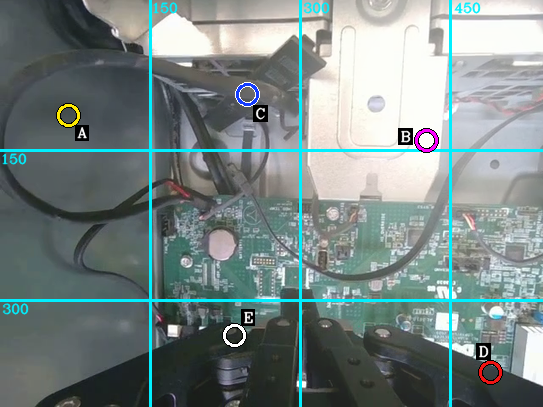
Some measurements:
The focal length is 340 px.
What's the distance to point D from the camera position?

0.081 m from the camera.

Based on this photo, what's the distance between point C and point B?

~0.067 m

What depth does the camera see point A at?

Around 0.139 m.

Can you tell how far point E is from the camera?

Depth: 0.102 m.

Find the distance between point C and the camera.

Roughly 0.121 m from the viewpoint.

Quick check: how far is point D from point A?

I get 0.170 m.

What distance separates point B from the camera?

Its depth is about 0.121 m.

